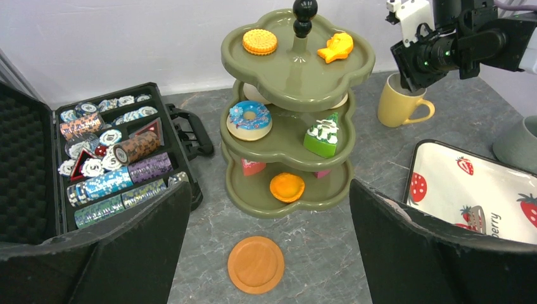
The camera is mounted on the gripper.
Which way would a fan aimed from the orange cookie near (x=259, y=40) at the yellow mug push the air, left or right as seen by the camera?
right
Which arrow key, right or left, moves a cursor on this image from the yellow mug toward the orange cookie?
left
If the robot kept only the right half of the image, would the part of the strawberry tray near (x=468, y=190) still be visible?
yes
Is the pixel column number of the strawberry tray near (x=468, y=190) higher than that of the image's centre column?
yes
